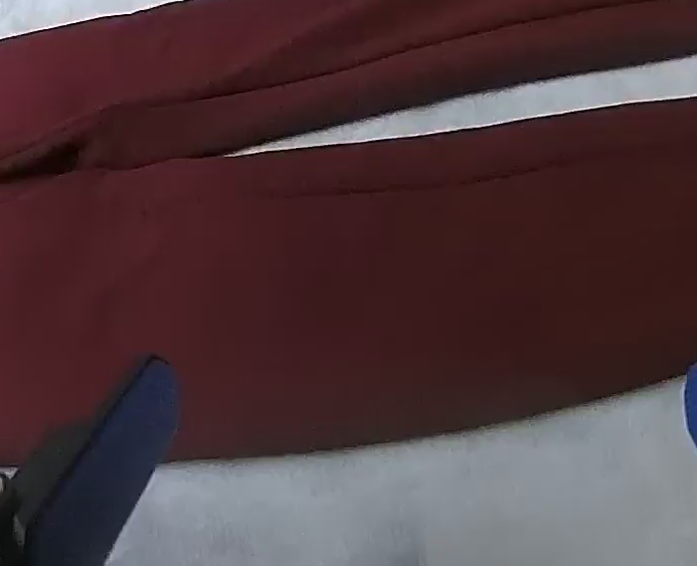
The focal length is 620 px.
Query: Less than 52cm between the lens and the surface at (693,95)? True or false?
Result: True
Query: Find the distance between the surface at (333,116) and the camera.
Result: Approx. 33.2cm
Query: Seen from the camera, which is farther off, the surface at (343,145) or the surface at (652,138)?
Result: The surface at (343,145)
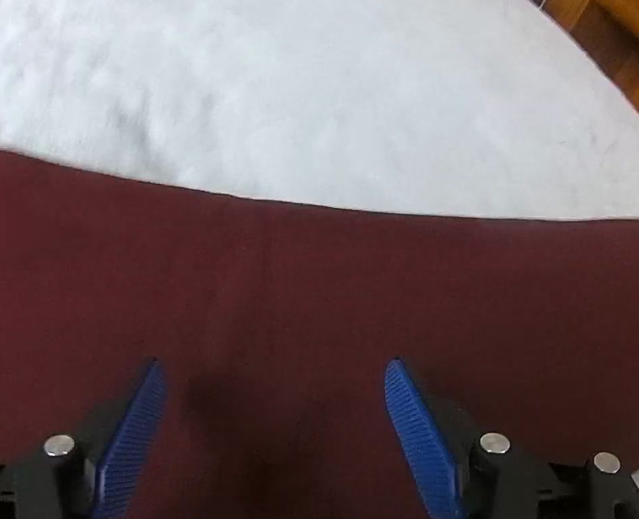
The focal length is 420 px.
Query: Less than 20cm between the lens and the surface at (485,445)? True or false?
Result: True
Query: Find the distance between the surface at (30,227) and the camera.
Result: Approx. 16.4cm
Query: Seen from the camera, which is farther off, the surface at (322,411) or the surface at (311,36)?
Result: The surface at (311,36)
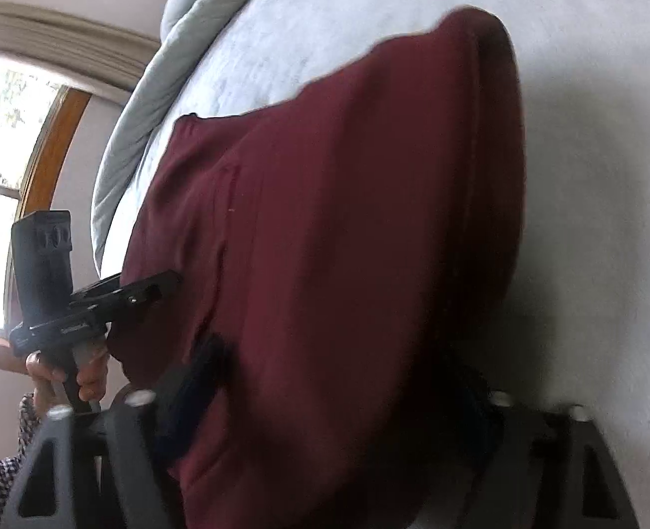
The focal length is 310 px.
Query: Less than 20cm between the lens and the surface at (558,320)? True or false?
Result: True
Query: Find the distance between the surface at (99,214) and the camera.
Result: Approx. 72.0cm
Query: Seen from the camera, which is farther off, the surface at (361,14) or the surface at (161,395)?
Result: The surface at (361,14)
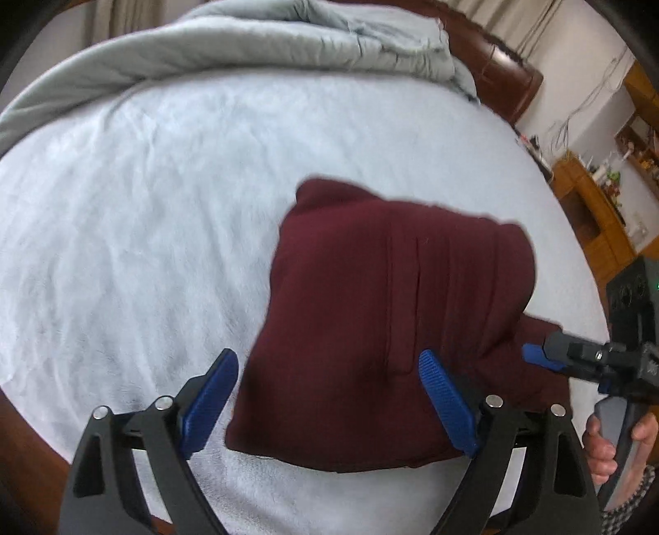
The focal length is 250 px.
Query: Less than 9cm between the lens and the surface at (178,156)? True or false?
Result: False
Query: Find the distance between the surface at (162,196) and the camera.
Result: Approx. 18.4cm
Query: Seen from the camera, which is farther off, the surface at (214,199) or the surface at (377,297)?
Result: The surface at (214,199)
